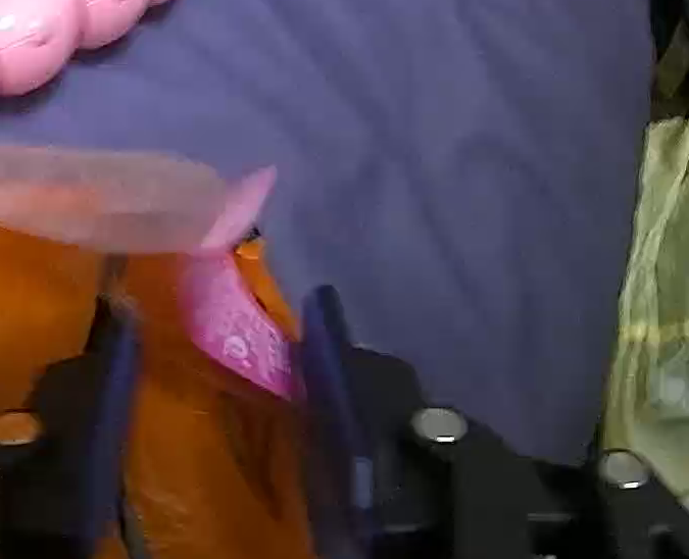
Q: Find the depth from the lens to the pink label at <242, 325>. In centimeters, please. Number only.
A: 11.1
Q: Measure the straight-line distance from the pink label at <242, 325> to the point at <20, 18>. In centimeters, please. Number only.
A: 8.1
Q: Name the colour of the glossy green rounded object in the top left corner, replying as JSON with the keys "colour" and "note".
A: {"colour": "pink", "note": "The glossy rounded object in the top left corner is pink, not green."}
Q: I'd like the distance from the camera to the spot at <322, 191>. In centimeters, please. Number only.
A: 17.1
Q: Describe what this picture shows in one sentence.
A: A black gripper is positioned over a shiny orange item with a pink printed part, on a blue-purple cloth surface with a glossy pink rounded object at the top left.
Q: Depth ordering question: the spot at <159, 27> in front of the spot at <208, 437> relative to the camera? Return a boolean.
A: false
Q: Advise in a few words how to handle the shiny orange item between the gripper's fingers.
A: Grip gently, avoid crushing it.
